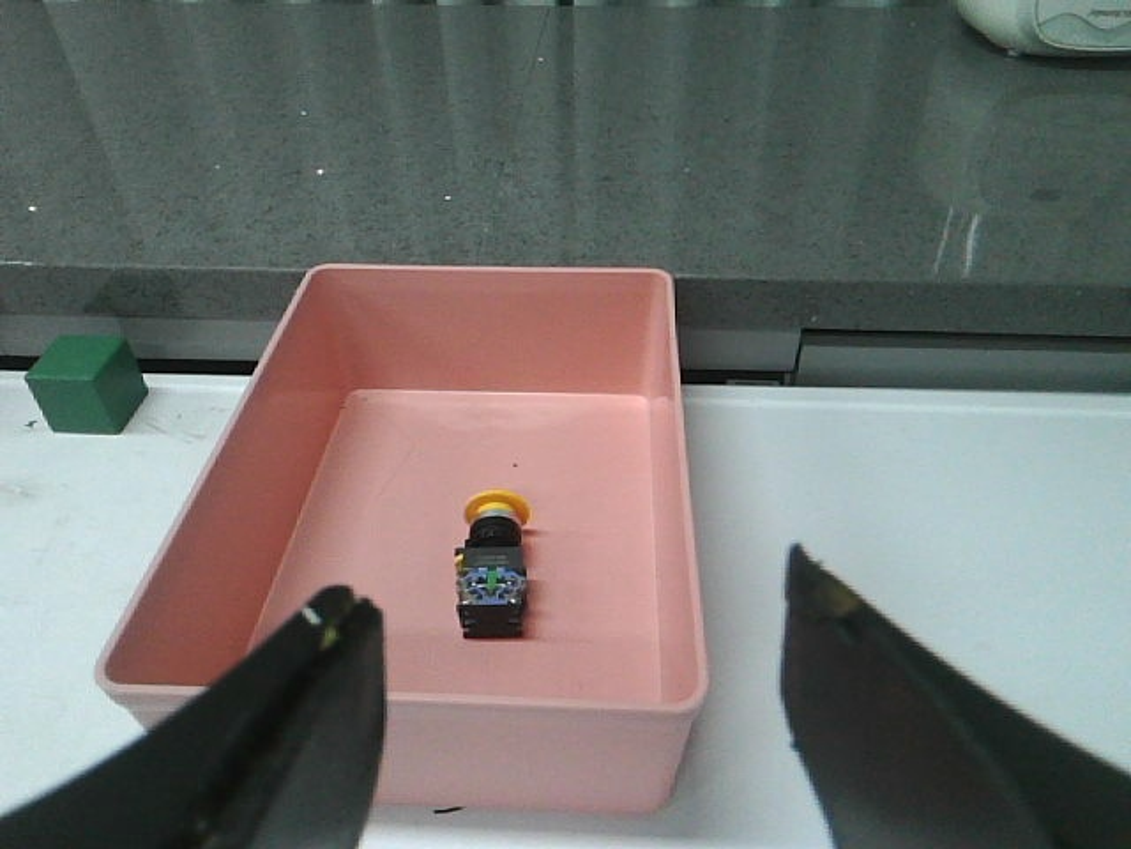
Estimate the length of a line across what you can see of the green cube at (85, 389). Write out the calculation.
Real size: about 6.5 cm
Edge pixels: (85, 336), (85, 432)
Apparent size = 432 - 336 = 96 px
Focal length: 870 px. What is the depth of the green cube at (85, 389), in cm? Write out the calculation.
Distance = focal length * real size / apparent size = 870 * 6.5 / 96 = 58.9 cm
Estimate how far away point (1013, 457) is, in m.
0.575
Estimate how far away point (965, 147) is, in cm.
72.9
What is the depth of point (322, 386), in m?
0.580
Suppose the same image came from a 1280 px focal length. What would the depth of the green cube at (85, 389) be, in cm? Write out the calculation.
Distance = focal length * real size / apparent size = 1280 * 6.5 / 96 = 86.7 cm
